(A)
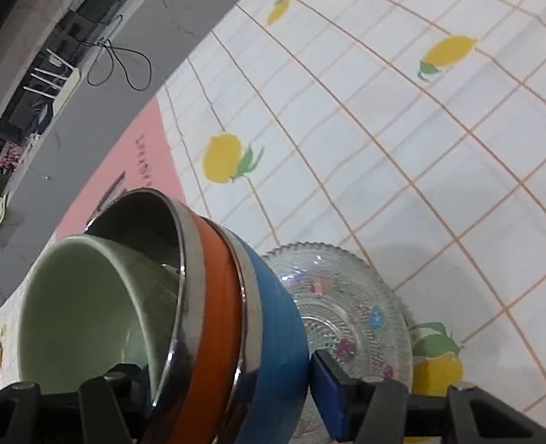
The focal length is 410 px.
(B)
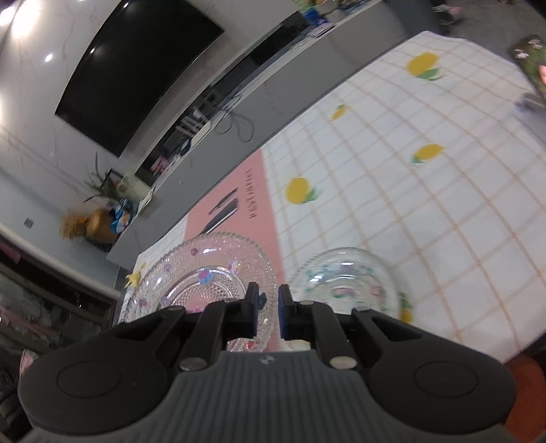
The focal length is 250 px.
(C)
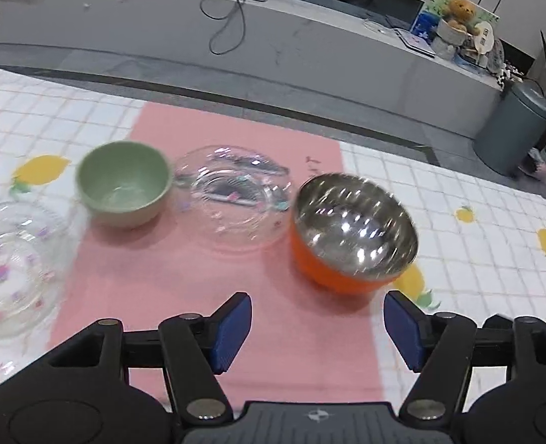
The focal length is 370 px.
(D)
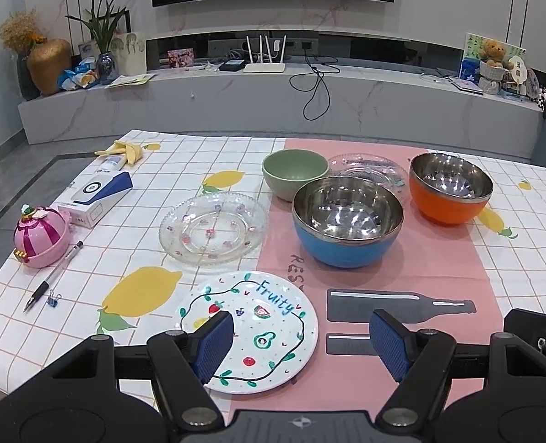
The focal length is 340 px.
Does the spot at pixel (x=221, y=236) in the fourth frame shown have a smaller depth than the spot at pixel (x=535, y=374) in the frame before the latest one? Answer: No.
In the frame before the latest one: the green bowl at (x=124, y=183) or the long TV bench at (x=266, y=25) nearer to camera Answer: The green bowl.
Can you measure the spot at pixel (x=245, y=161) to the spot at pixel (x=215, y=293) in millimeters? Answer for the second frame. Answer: 498 millimeters.
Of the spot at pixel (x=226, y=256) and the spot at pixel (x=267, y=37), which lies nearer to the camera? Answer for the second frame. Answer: The spot at pixel (x=226, y=256).
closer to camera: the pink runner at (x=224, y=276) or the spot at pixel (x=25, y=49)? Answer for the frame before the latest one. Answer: The pink runner at (x=224, y=276).
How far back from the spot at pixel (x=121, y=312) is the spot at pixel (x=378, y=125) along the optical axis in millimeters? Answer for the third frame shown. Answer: 1110 millimeters.
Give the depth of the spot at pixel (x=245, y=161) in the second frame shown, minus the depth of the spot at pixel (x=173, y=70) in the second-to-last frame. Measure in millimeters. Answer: -698 millimeters.
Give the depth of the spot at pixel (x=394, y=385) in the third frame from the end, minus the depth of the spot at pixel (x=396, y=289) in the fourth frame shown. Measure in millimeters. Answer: -315 millimeters.
